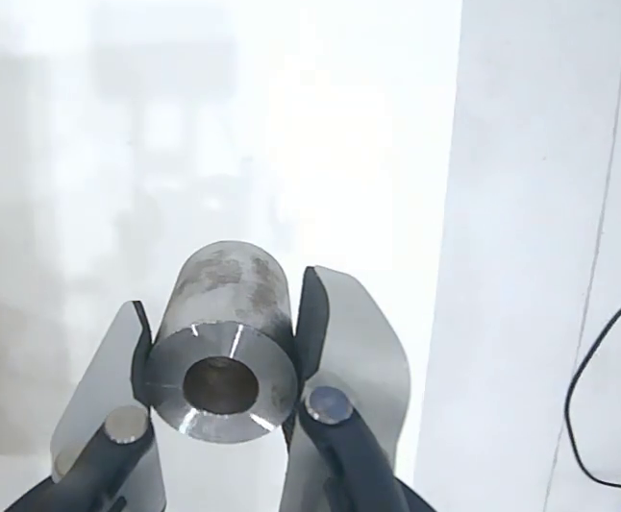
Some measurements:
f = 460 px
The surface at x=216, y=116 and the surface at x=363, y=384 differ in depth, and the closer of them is the surface at x=363, y=384.
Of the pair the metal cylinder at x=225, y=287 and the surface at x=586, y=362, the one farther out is the surface at x=586, y=362.
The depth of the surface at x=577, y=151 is 34 inches.
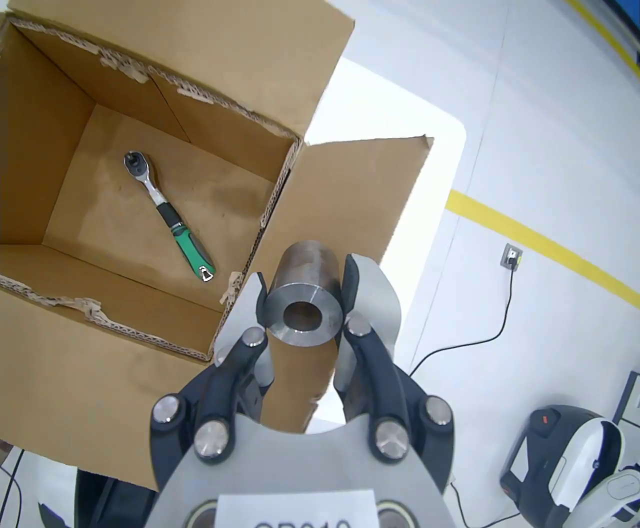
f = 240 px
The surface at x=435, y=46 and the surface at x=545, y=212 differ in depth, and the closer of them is the surface at x=435, y=46.
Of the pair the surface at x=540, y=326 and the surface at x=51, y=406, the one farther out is the surface at x=540, y=326.
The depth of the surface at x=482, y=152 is 45 inches.
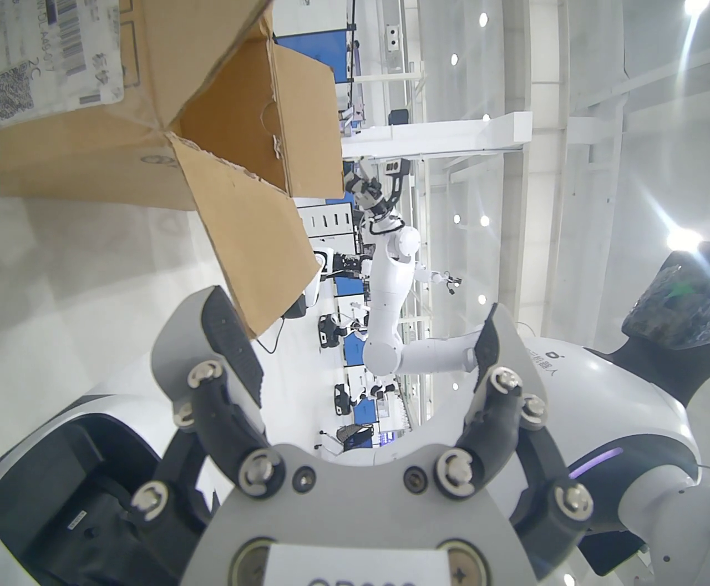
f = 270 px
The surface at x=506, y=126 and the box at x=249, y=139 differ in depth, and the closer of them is the box at x=249, y=139.
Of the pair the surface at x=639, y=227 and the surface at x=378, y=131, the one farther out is the surface at x=378, y=131.
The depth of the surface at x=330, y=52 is 130 inches.
